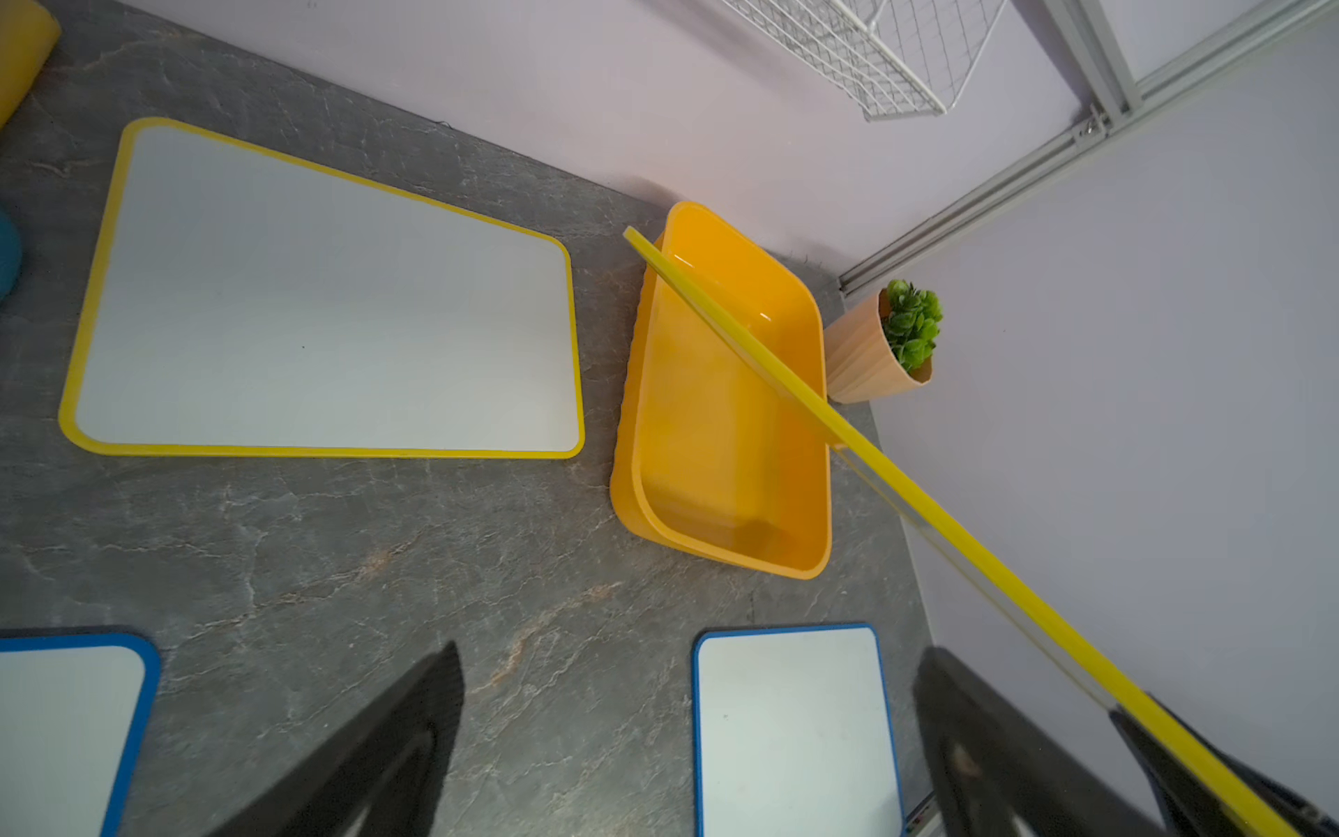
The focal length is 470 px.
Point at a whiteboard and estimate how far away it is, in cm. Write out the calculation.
Position in the image: (314, 312)
Edge pixels: (315, 454), (376, 183)
Apparent span = √((376 − 315)² + (454 − 183)²) = 278 px
Real span ≈ 20.9 cm
Depth = focal length × real span / apparent span = 470 × 20.9 / 278 = 35.3 cm
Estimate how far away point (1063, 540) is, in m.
0.63
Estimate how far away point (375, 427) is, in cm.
32.8
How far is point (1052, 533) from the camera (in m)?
0.64
